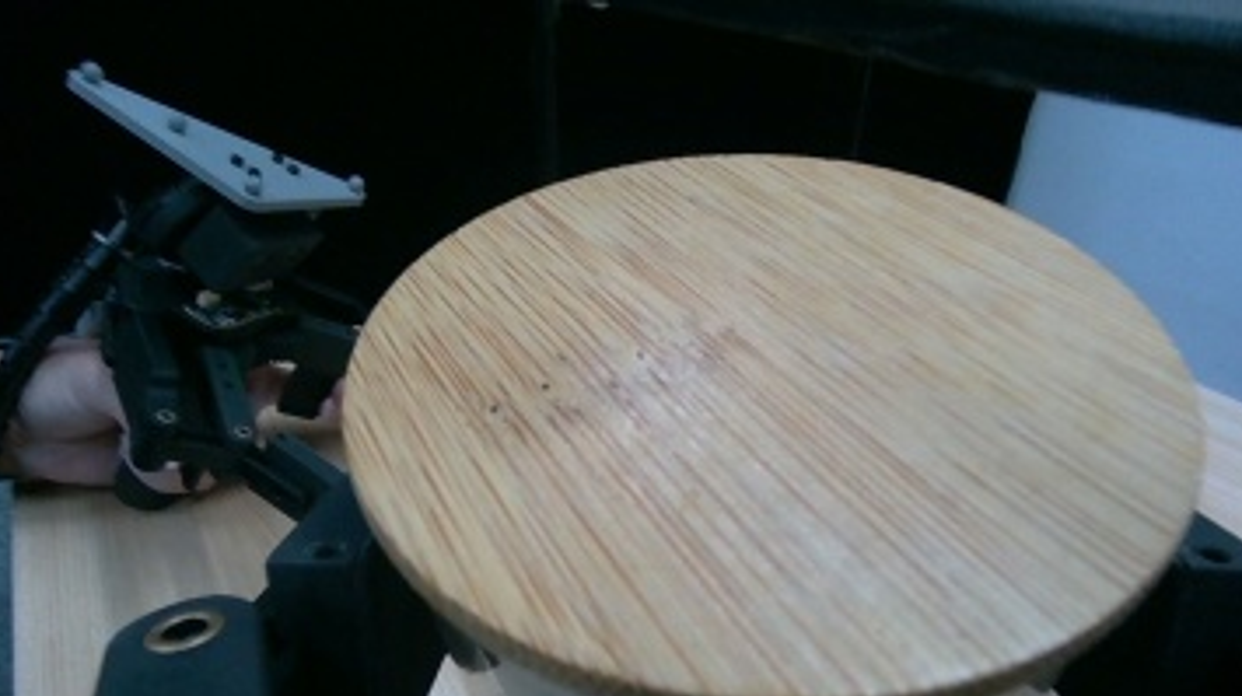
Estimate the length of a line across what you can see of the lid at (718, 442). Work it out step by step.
Real size ≈ 7.3 cm
Endpoints: (351, 442), (1201, 442)
Size in pixels = 1201 - 351 = 850 px
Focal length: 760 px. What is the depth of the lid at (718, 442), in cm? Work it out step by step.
Distance = focal length · real size / size in pixels = 760 · 7.3 / 850 = 6.5 cm
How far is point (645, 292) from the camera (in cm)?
8.3
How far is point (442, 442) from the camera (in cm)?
6.6
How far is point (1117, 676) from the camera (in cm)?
7.7
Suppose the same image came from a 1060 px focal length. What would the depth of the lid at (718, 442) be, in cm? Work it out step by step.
Distance = focal length · real size / size in pixels = 1060 · 7.3 / 850 = 9.1 cm
